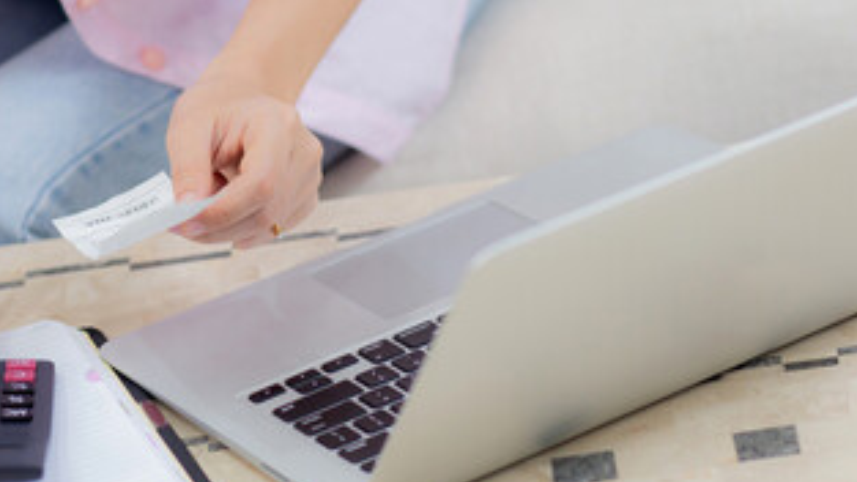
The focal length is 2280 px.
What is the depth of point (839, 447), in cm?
104.7
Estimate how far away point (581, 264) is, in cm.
94.6
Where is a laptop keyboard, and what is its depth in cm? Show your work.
Position in the image: (351, 395)
Opposite edges: (294, 428), (442, 321)
Size in the image = sqrt((442 - 294)^2 + (428 - 321)^2) = 183 px
Actual size: about 8.9 cm
Depth = focal length * actual size / size in the image = 2280 * 8.9 / 183 = 110.9 cm
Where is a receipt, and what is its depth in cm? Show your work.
Position in the image: (127, 217)
Opposite edges: (64, 236), (212, 198)
Size in the image = sqrt((212 - 64)^2 + (236 - 198)^2) = 153 px
Actual size: about 7.2 cm
Depth = focal length * actual size / size in the image = 2280 * 7.2 / 153 = 107.3 cm
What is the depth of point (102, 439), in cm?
111.5
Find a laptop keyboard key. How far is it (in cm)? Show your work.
Position in the image: (318, 401)
Opposite edges: (275, 414), (360, 387)
Size in the image = sqrt((360 - 275)^2 + (414 - 387)^2) = 89 px
Actual size: about 4.3 cm
Depth = focal length * actual size / size in the image = 2280 * 4.3 / 89 = 110.2 cm
